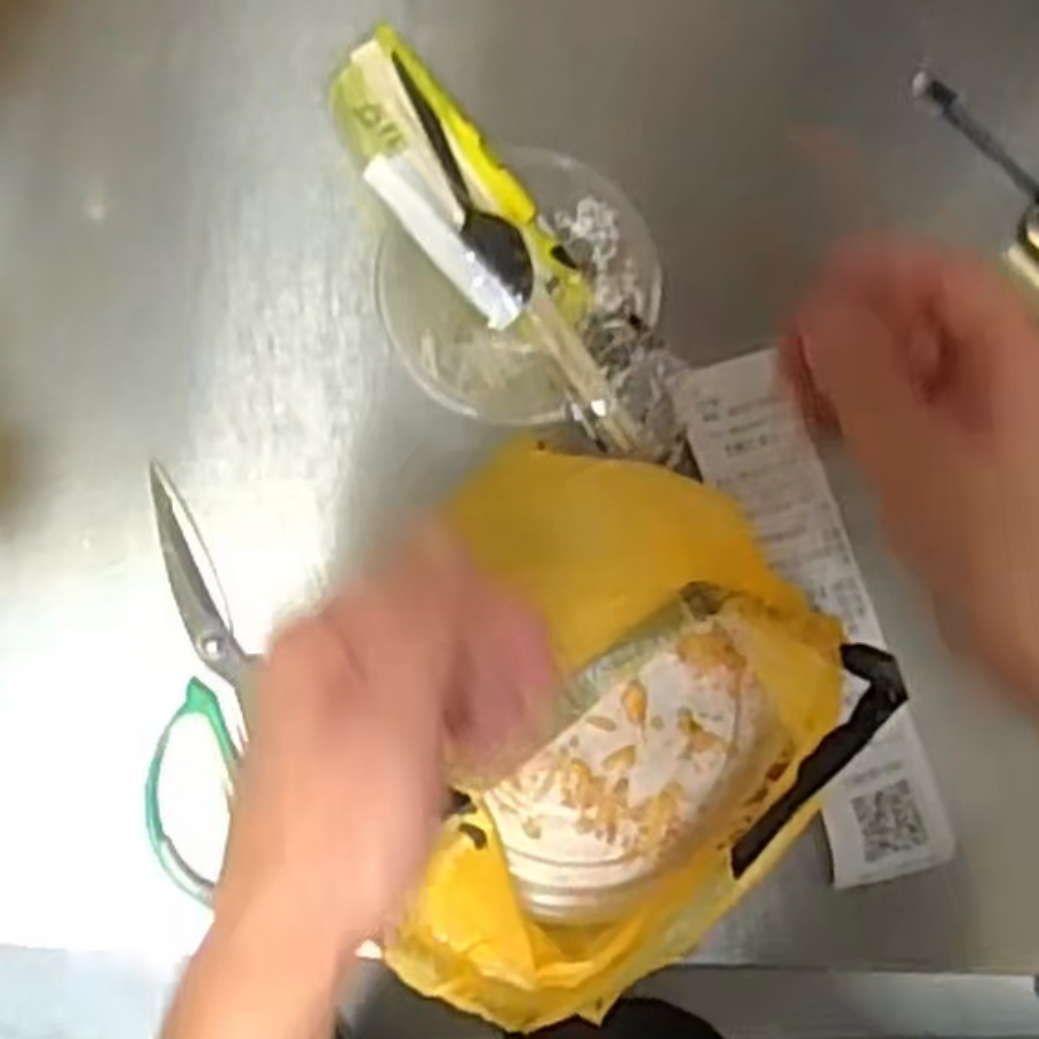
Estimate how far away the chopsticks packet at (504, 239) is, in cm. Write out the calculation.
Edge pixels: (342, 63), (639, 439)
Real size ≈ 19.4 cm
Size in pixels = √((639 − 342)² + (439 − 63)²) = 479 px
Focal length ≈ 1310 px
Distance = focal length × real size / size in pixels = 1310 × 19.4 / 479 = 53.1 cm
